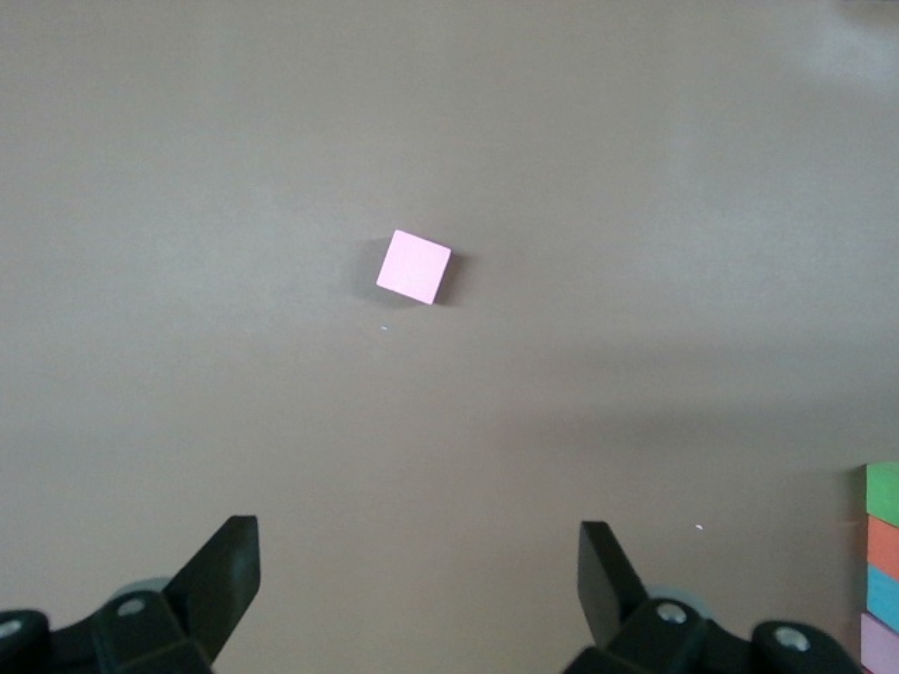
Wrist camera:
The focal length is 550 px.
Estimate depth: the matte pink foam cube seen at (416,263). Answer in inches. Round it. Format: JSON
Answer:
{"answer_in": 22}
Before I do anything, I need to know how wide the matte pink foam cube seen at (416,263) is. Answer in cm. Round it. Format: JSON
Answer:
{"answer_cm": 6}
